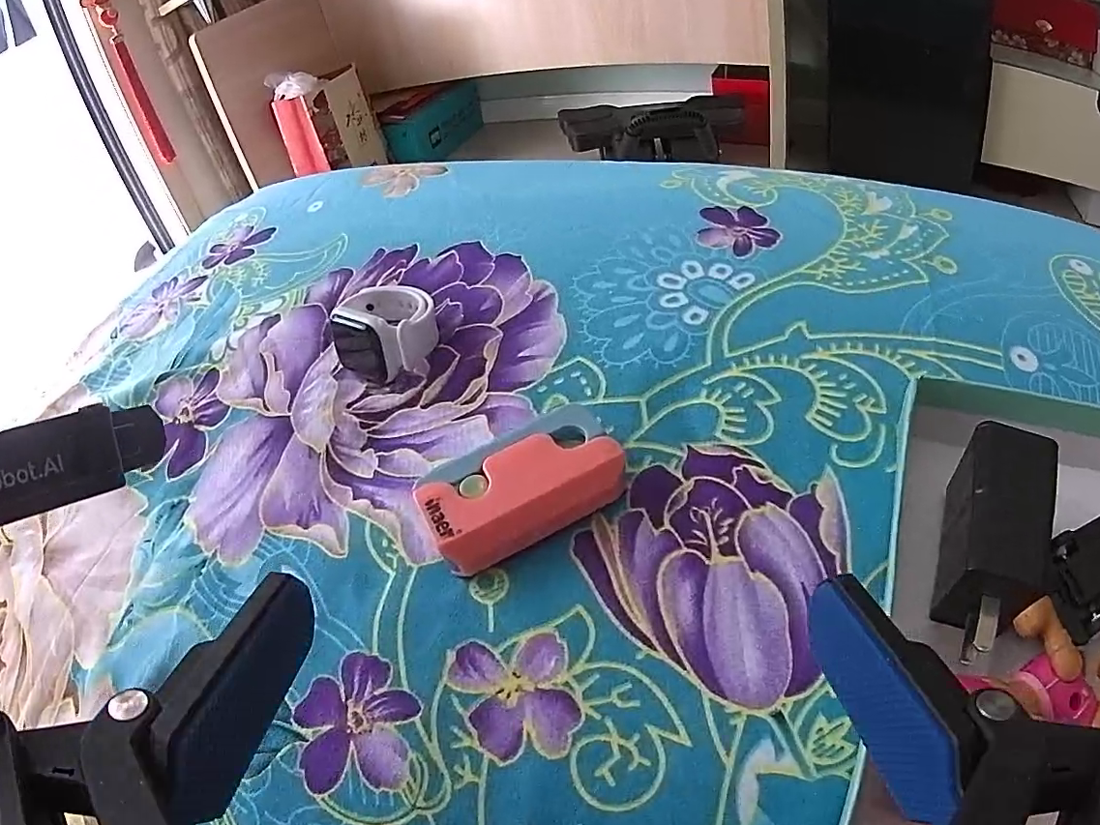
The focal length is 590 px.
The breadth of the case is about 3.9 cm.
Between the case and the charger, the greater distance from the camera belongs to the case.
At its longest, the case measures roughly 6.8 cm.
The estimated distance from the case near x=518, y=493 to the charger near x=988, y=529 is 14.4 cm.
